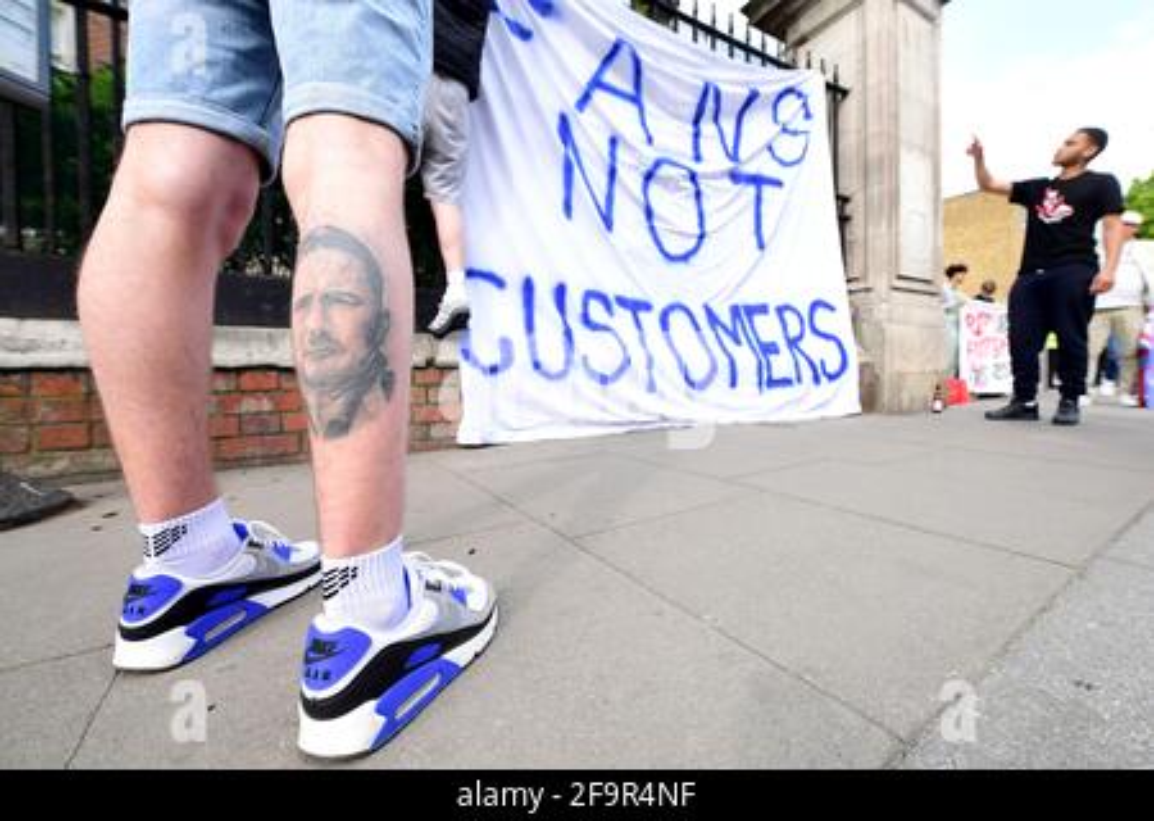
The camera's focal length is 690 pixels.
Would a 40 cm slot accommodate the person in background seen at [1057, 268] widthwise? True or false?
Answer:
false
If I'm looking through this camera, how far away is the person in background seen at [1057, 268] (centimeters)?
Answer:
Roughly 412.5 cm from the viewpoint.
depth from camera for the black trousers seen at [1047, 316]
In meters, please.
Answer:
Estimated at 4.242 m.
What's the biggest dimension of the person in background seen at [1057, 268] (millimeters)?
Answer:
Around 1733 mm, longest side.
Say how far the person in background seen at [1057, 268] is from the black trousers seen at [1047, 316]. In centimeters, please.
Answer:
It's about 30.1 cm.
